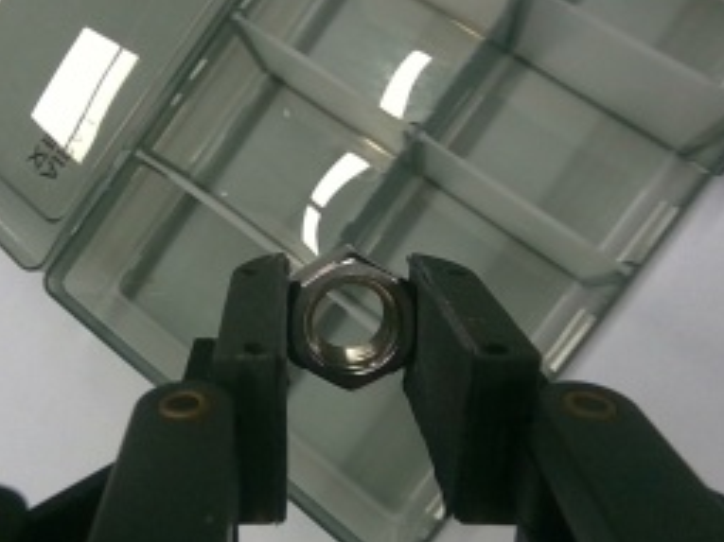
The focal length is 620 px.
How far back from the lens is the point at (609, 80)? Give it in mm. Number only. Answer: 183
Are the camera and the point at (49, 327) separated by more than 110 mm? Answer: Yes
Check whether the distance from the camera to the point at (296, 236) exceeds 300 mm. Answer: No
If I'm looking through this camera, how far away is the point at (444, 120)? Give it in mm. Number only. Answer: 202
